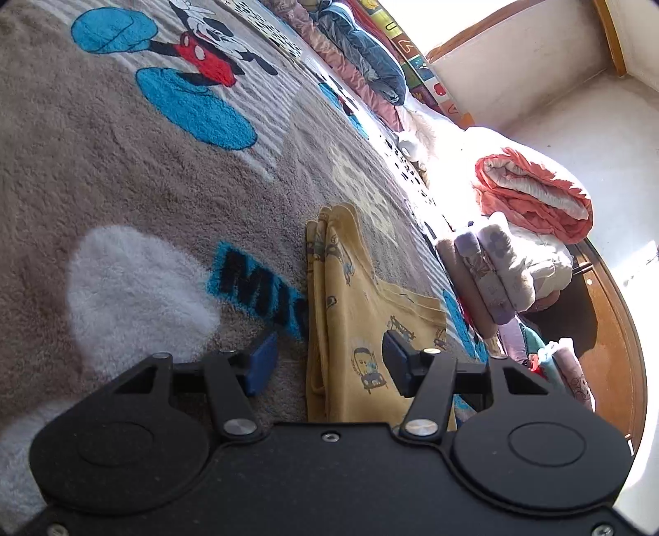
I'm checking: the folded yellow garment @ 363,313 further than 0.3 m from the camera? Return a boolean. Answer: False
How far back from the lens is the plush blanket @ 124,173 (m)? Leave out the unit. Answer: 0.12
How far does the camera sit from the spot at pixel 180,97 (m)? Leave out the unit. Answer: 0.18
